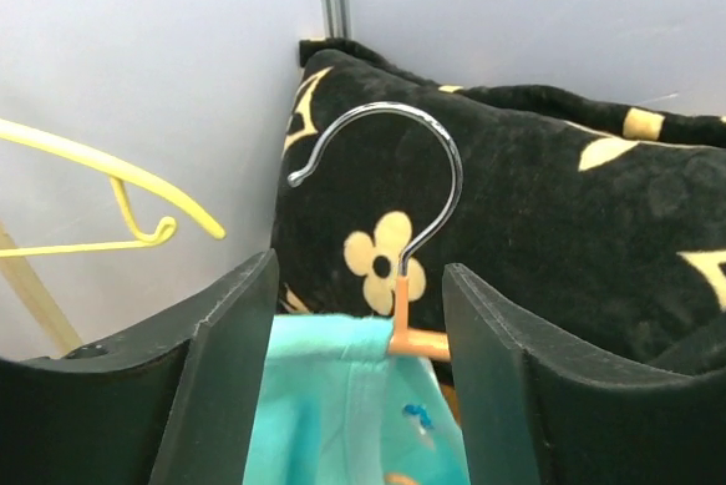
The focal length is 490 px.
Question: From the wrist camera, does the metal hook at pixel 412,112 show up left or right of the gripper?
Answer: Right, as far as I can tell.

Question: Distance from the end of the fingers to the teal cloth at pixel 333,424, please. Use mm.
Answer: Estimated at 71 millimeters.

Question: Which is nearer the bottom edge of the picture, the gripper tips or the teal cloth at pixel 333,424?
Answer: The teal cloth at pixel 333,424 is nearer the bottom of the picture than the gripper tips.

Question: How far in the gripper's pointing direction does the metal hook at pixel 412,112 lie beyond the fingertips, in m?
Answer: Still 0.352 meters.

